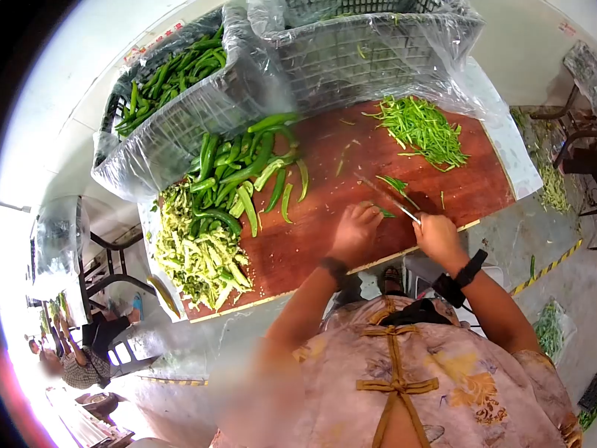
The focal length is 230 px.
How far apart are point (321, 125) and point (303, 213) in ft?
0.778

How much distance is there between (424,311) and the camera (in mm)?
315

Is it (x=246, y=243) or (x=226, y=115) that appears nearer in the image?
(x=226, y=115)

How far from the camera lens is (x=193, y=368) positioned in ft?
4.096

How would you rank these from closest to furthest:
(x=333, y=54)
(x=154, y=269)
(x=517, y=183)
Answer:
(x=333, y=54) → (x=517, y=183) → (x=154, y=269)

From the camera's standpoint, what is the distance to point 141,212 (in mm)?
635

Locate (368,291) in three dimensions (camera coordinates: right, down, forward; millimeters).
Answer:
(360, 358, 1128)

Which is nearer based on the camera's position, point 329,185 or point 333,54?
point 333,54

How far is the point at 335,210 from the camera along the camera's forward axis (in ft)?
1.705

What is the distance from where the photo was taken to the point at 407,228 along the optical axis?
0.483 m

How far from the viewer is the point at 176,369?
4.090 ft

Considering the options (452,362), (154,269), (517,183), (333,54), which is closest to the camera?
(452,362)

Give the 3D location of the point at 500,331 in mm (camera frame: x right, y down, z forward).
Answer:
(284, 156, 206)

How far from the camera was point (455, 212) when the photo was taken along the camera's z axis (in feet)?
1.502

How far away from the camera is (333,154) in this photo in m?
0.531

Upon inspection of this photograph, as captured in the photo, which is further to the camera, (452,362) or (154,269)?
(154,269)

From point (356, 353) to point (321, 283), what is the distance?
6.82 inches

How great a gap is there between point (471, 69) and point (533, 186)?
443mm

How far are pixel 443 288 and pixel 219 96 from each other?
1.794 ft

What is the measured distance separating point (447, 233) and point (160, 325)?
69.34 inches

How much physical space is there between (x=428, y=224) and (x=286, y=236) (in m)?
0.309

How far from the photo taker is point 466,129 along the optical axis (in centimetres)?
47.7

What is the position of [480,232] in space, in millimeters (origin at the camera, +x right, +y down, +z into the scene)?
(1043, 36, 1027)
